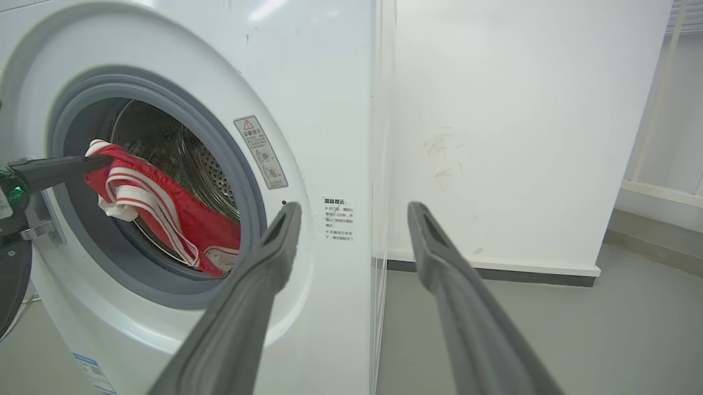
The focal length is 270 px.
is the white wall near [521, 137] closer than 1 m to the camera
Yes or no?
yes
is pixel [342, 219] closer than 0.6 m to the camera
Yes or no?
yes
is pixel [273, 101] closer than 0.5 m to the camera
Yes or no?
yes
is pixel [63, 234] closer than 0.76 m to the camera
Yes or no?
yes
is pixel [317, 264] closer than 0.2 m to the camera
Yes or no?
no
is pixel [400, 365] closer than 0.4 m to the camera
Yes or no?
no
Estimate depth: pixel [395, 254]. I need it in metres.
0.973 m
